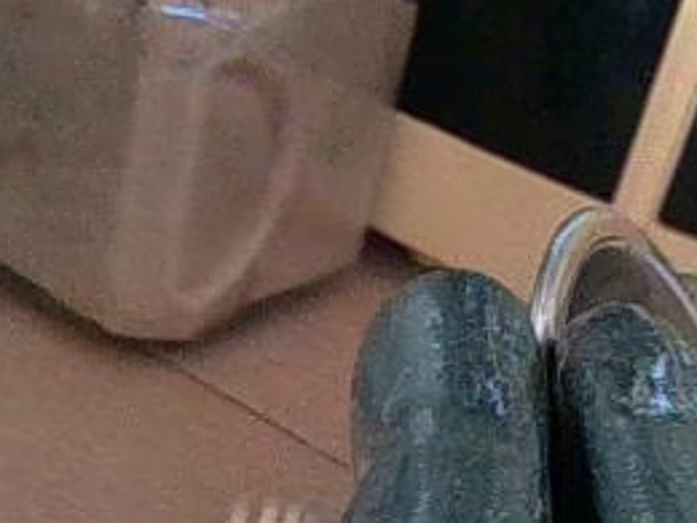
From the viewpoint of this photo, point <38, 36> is 28.2 cm away.
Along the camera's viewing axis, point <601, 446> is 7.3 cm out.
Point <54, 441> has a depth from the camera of 27.5 cm.
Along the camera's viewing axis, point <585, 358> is 8.5 cm out.
